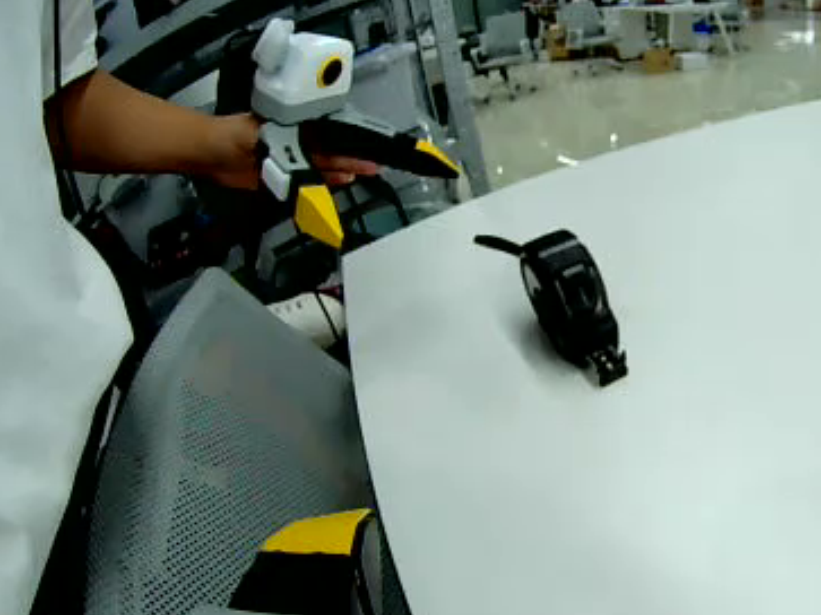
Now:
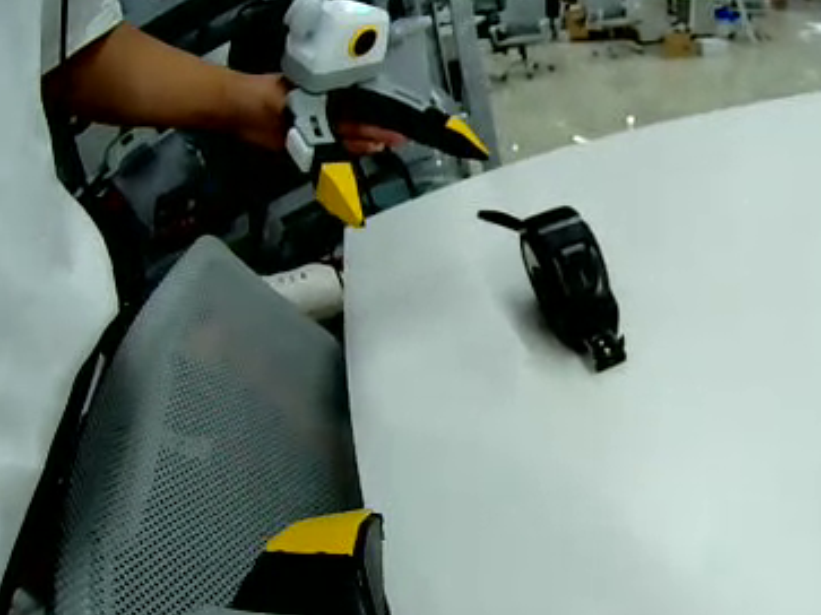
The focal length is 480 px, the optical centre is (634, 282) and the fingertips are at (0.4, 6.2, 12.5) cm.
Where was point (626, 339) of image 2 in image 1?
[627, 354]
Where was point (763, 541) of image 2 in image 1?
[766, 538]
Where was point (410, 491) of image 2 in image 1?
[418, 511]
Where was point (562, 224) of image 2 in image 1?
[560, 247]
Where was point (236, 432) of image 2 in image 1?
[251, 461]
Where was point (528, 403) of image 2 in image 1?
[532, 420]
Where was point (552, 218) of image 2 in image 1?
[551, 241]
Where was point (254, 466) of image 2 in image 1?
[271, 493]
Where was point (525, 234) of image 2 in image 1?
[525, 257]
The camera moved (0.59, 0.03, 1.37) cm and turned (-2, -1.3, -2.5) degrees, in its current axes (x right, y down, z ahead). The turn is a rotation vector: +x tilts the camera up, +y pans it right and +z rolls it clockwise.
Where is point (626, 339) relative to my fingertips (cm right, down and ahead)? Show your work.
In image 1: (627, 354)
Lens distortion: small
Without the rotation = (627, 354) rotated by (2, 1.3, 2.5) degrees = (635, 337)
Parallax in x = 635 - 626 = 9 px, too small to triangulate
Depth ≈ 34.6 cm
Right of the camera = (x - centre x) · depth / focal length = (626 - 634) · 34.6 / 480 = -0.6 cm
Down from the camera = (y - centre y) · depth / focal length = (339 - 282) · 34.6 / 480 = 4.1 cm
Offset = (right, down, depth) - fingertips = (-0.6, 4.1, 34.6) - (0.4, 6.2, 12.5) = (-1.0, -2.1, 22.1) cm
If I closed now, would that point be between the fingertips? no
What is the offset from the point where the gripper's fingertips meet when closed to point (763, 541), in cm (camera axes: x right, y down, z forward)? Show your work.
In image 1: (766, 538)
Lens distortion: too large to triangulate
Depth ≈ 21.2 cm
Right of the camera ≈ 6.5 cm
Down from the camera ≈ 13.1 cm
Offset = (right, down, depth) - fingertips = (6.5, 13.1, 21.2) - (0.4, 6.2, 12.5) = (6.1, 6.9, 8.7) cm
If I closed now, would that point be between the fingertips? no
